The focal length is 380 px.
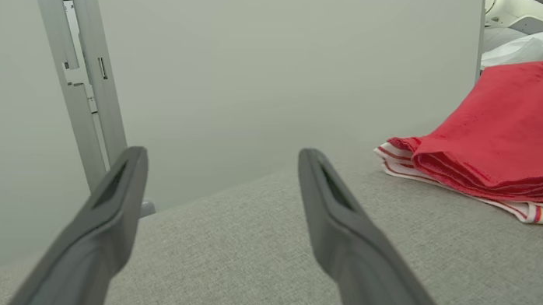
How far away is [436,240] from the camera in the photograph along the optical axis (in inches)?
12.14

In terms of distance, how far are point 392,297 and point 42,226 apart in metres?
0.67

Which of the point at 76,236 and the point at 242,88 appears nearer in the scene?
the point at 76,236

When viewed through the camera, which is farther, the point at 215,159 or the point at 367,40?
the point at 367,40

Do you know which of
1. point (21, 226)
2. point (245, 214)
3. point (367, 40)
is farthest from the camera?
point (367, 40)

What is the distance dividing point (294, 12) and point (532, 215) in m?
0.55

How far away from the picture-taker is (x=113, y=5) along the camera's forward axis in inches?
21.91

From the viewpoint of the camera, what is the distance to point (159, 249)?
31.2cm

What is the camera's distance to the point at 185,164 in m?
0.71

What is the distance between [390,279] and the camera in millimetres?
76

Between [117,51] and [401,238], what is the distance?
1.625ft

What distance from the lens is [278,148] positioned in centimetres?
82.8

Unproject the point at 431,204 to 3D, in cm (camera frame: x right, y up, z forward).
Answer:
(13.8, -4.5, 35.9)

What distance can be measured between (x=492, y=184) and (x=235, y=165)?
0.50 metres

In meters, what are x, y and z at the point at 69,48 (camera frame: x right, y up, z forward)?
(-0.311, 0.162, 0.541)

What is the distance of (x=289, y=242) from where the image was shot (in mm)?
313

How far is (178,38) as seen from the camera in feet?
2.07

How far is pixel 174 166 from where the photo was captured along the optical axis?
2.303 feet

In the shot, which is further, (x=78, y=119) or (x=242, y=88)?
(x=242, y=88)

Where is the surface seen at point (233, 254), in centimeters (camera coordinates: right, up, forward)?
(-3.0, -8.0, 30.1)

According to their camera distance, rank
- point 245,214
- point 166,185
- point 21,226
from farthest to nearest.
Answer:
point 166,185
point 21,226
point 245,214

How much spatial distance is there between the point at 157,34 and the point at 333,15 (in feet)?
1.24

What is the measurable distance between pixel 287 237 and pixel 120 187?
0.25 m
